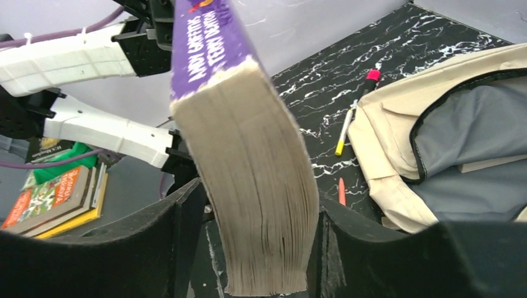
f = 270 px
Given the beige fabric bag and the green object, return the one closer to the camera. The beige fabric bag.
